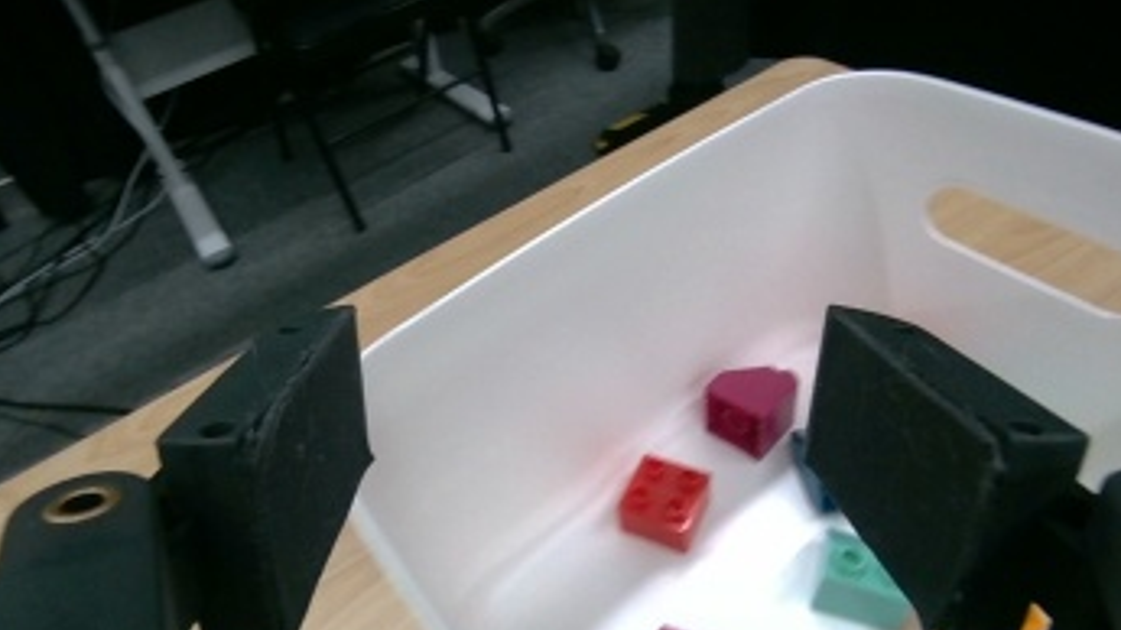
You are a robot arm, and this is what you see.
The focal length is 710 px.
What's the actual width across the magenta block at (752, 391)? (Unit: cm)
Approx. 3.8 cm
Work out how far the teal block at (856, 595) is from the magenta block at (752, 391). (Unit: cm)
Approx. 9.6 cm
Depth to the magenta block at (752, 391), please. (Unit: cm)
Approx. 31.5 cm
